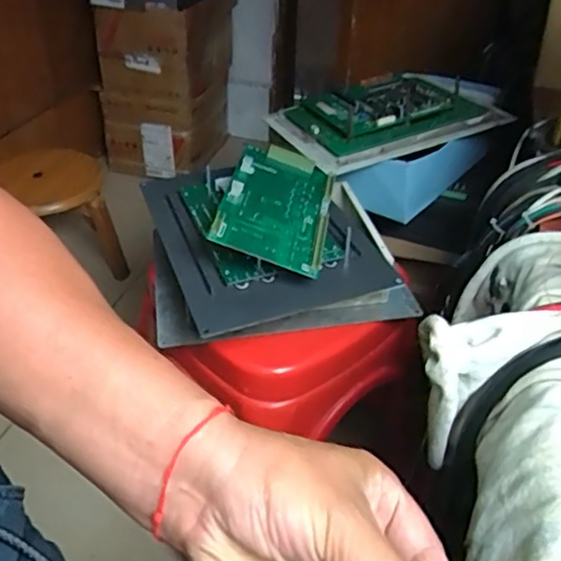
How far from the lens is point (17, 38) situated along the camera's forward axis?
4.617ft

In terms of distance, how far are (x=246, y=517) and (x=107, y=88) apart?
59.74 inches

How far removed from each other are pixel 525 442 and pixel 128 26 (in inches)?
54.67

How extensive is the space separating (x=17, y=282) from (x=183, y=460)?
120 mm

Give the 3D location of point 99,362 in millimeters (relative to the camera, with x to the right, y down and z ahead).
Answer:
(-88, 39, 287)

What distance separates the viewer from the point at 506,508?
1.089 feet

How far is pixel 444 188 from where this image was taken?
33.52 inches

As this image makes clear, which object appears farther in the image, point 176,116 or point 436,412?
point 176,116

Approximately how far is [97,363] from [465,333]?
23.8 cm

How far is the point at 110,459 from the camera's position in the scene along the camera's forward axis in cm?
28.0

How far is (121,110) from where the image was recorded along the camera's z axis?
5.242 ft

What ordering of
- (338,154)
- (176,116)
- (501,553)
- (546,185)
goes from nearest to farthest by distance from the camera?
(501,553) < (546,185) < (338,154) < (176,116)

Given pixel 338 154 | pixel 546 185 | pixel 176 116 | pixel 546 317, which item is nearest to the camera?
pixel 546 317

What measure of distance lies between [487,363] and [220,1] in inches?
57.98

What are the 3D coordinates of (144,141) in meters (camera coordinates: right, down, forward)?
(-0.390, -0.400, 1.627)

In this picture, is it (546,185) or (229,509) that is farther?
(546,185)

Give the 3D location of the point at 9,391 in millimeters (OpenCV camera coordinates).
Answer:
(-131, 53, 287)

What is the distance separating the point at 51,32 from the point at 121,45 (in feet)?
0.60

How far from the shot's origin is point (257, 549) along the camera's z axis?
262 mm

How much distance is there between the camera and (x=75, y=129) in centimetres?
160.1

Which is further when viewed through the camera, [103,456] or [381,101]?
[381,101]

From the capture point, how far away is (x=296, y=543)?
0.835 feet

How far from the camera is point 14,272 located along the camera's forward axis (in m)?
0.29
